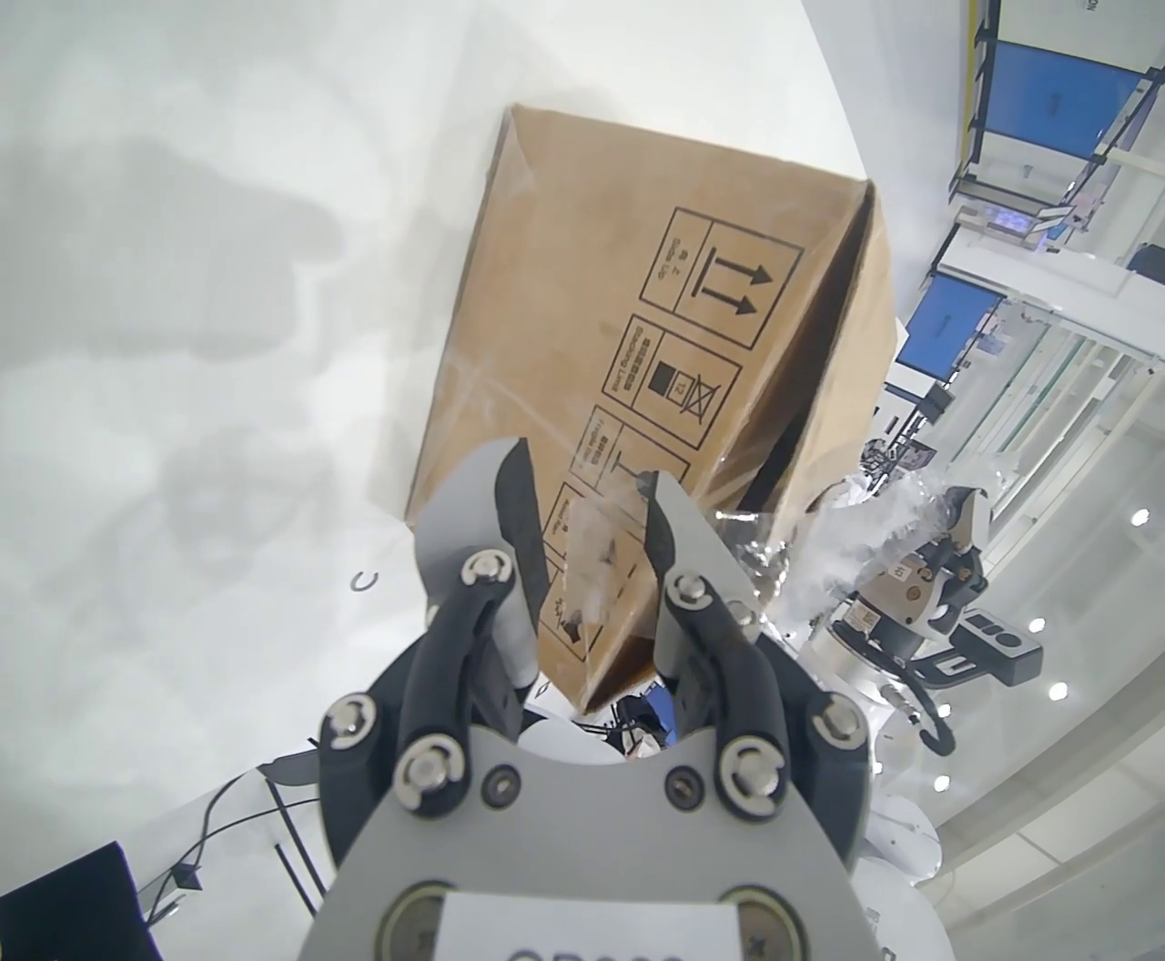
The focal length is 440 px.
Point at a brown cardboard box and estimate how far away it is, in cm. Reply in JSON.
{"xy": [685, 308], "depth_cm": 15.3}
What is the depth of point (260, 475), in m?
0.20
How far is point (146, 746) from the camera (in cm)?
22.8
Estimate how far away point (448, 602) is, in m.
0.08
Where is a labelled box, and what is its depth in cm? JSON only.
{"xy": [661, 375], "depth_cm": 16.2}
